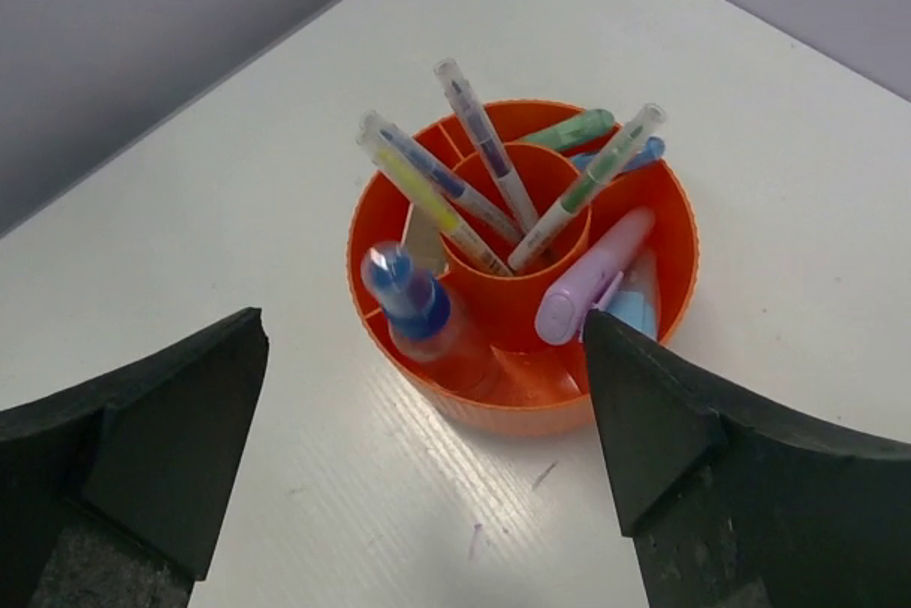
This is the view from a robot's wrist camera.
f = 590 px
Along the camera's viewing axis, the purple marker located at (594, 276) is 210 mm out.
The arm's lateral step to align the jaws with the light blue marker located at (639, 301) is 79 mm to the right.
For alignment with the green marker located at (567, 131), the direction of travel is right.
The lateral correction needed for the round orange container located at (510, 411) is to the right.
